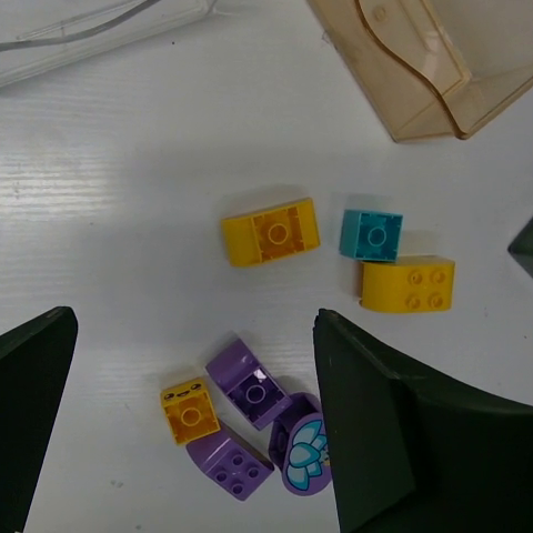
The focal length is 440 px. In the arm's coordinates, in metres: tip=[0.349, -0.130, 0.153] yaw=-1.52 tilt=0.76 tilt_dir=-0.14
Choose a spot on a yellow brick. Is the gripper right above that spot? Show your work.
Yellow brick: pixel (281, 232)
Going straight down, the gripper lands at: (156, 266)
Offset right in the image ≈ 0.076 m
Offset up in the image ≈ 0.023 m
Image right, in the arm's axes = (cos(yaw), sin(yaw)) = (cos(-1.52), sin(-1.52)) = (0.051, -0.999)
Image up, in the arm's axes = (-sin(yaw), cos(yaw)) = (0.999, 0.051)
Move = offset right × image right + offset up × image up = 0.076 × (0.051, -0.999) + 0.023 × (0.999, 0.051) = (0.027, -0.075) m
Target = tip + move = (0.349, -0.130) + (0.027, -0.075) = (0.376, -0.205) m
Distance to move = √(0.027² + (-0.075)²) = 0.080 m
Lined up (within 0.02 m)? 0.080 ≥ 0.02, so no
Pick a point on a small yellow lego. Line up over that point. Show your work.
Small yellow lego: pixel (414, 283)
Going straight down, the gripper lands at: (156, 266)
Offset right in the image ≈ 0.161 m
Offset up in the image ≈ -0.007 m
Image right, in the arm's axes = (cos(yaw), sin(yaw)) = (cos(-1.52), sin(-1.52)) = (0.051, -0.999)
Image up, in the arm's axes = (-sin(yaw), cos(yaw)) = (0.999, 0.051)
Move = offset right × image right + offset up × image up = 0.161 × (0.051, -0.999) + (-0.007) × (0.999, 0.051) = (0.001, -0.161) m
Target = tip + move = (0.349, -0.130) + (0.001, -0.161) = (0.350, -0.291) m
Distance to move = √(0.001² + (-0.161)²) = 0.161 m
Lined up before the move (within 0.02 m)? 0.161 ≥ 0.02, so no
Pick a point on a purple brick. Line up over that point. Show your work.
Purple brick: pixel (237, 371)
Going straight down, the gripper lands at: (156, 266)
Offset right in the image ≈ 0.052 m
Offset up in the image ≈ -0.069 m
Image right, in the arm's axes = (cos(yaw), sin(yaw)) = (cos(-1.52), sin(-1.52)) = (0.051, -0.999)
Image up, in the arm's axes = (-sin(yaw), cos(yaw)) = (0.999, 0.051)
Move = offset right × image right + offset up × image up = 0.052 × (0.051, -0.999) + (-0.069) × (0.999, 0.051) = (-0.066, -0.055) m
Target = tip + move = (0.349, -0.130) + (-0.066, -0.055) = (0.283, -0.185) m
Distance to move = √((-0.066)² + (-0.055)²) = 0.086 m
Lined up before the move (within 0.02 m)? 0.086 ≥ 0.02, so no
